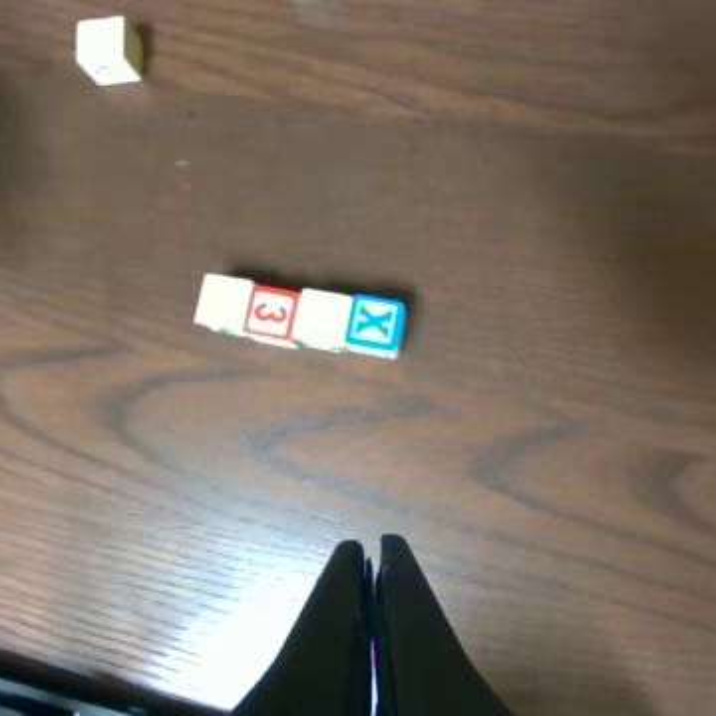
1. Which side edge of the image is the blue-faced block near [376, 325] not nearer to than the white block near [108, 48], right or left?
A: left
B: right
A
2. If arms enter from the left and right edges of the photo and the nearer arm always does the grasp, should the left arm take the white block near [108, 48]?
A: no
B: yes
B
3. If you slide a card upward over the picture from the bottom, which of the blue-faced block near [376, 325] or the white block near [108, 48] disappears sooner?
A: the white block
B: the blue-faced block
B
